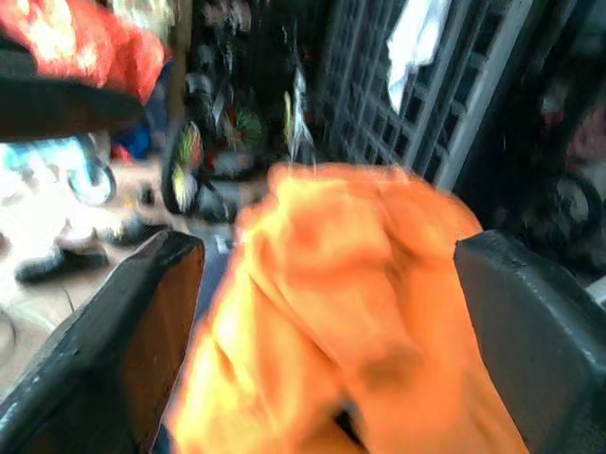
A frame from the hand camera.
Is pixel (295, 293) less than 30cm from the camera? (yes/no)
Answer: yes
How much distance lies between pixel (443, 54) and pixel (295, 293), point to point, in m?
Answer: That's roughly 1.103m.
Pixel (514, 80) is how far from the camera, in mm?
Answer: Roughly 947mm.
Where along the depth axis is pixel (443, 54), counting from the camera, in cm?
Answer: The depth is 107.4cm.
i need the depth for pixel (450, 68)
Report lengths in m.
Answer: 1.046m, roughly.
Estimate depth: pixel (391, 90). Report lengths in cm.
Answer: The depth is 129.9cm.
